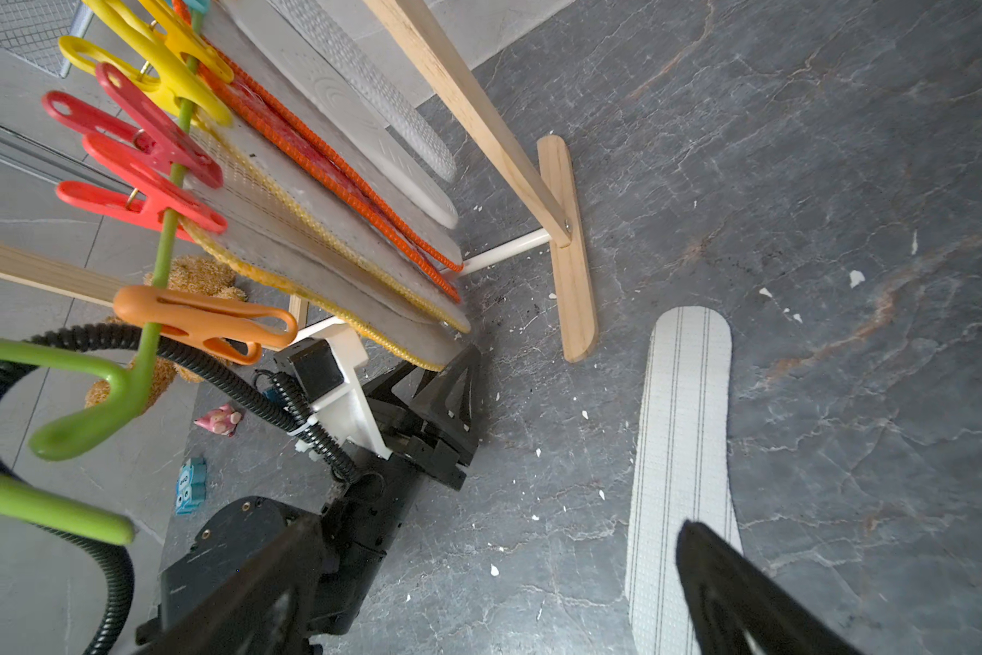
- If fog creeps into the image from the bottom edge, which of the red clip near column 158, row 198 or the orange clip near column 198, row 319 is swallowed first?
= the orange clip
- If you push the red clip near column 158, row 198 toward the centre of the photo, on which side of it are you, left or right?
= left
